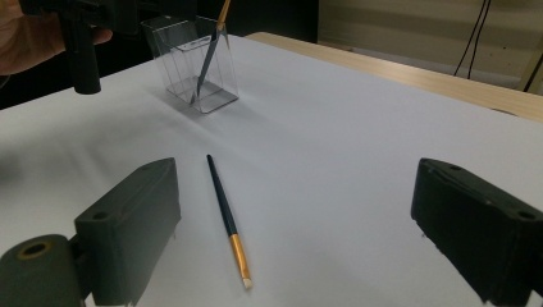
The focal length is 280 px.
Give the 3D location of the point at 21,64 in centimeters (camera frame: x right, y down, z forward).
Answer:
(-23.5, -8.3, 26.0)

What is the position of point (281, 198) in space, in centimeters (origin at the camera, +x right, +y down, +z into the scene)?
(0.9, 4.0, 24.1)

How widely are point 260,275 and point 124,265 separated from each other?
0.145m

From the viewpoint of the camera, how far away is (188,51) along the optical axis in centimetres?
31.2

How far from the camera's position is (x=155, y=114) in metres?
0.385

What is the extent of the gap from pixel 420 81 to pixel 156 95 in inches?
15.84

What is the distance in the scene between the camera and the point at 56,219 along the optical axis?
0.256m

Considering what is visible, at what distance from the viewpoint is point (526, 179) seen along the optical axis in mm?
225

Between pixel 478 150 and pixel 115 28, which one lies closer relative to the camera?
pixel 115 28

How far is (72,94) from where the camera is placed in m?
0.489

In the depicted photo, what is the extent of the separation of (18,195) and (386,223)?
14.22 inches

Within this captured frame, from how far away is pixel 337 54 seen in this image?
0.524m

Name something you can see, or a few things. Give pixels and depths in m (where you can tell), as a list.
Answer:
- brush (224, 206): 0.232 m
- clear box (195, 65)

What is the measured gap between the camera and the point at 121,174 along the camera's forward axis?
293 mm

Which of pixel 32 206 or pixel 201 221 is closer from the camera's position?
pixel 201 221

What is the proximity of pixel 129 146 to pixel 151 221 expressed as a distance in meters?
0.296

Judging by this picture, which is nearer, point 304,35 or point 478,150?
point 478,150

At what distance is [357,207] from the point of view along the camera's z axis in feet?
0.735
